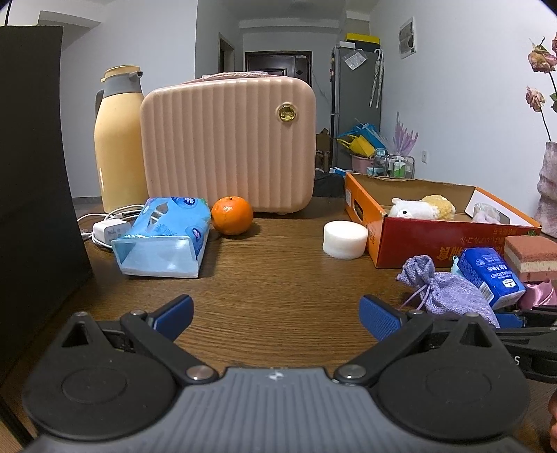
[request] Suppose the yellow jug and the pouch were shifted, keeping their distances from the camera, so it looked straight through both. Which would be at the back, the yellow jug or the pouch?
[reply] the yellow jug
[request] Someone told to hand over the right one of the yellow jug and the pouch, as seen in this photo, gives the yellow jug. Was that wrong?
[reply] yes
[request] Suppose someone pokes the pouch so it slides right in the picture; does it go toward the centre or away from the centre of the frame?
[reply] away from the centre
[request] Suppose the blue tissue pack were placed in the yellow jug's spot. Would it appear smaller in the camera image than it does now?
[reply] yes
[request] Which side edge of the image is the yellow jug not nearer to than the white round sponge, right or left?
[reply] right
